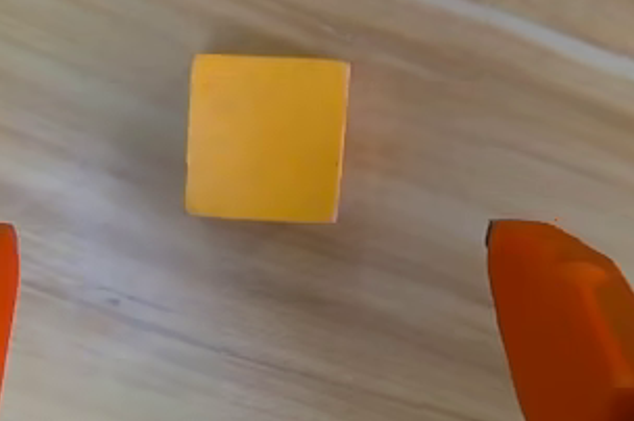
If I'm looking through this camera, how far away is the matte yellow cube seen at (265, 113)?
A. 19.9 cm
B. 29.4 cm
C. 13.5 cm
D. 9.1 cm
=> A. 19.9 cm
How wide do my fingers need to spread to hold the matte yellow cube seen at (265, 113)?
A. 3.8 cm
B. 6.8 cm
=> A. 3.8 cm
